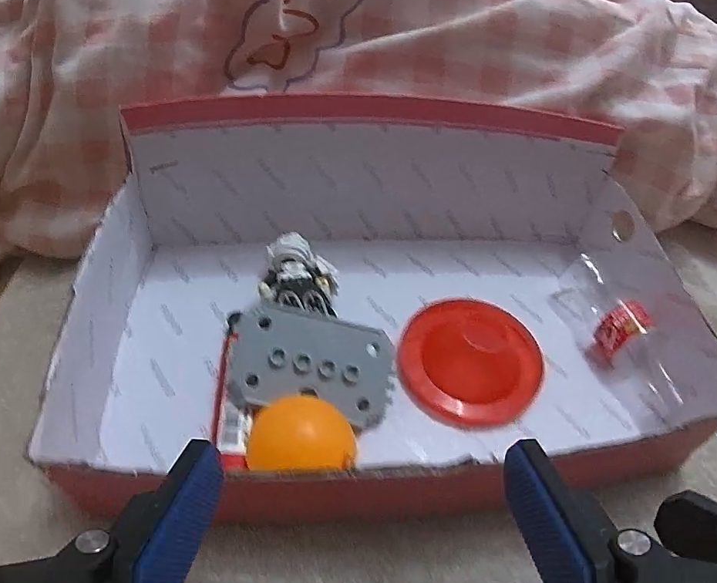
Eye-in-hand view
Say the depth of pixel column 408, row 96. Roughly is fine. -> ~22 centimeters
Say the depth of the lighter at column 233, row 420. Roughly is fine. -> ~18 centimeters
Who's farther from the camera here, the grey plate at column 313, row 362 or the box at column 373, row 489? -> The grey plate
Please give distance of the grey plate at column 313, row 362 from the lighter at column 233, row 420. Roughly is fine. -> ~4 centimeters
